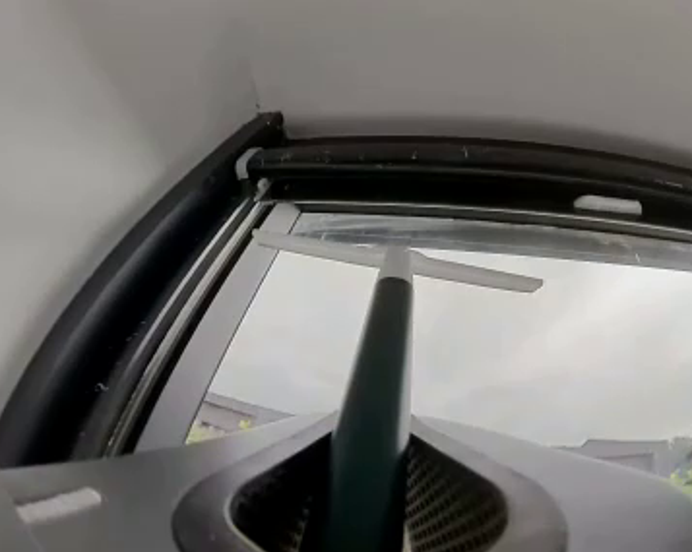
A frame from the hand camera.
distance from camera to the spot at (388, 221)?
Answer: Close to 384mm.
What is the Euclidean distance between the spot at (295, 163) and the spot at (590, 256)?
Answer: Looks like 376mm.
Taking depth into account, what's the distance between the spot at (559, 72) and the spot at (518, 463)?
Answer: That's roughly 434mm.
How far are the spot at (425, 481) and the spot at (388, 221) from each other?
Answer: Best guess: 338mm.
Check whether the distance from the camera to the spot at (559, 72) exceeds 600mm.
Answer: nope
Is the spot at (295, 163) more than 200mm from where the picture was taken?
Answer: yep
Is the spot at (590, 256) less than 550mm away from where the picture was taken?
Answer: yep
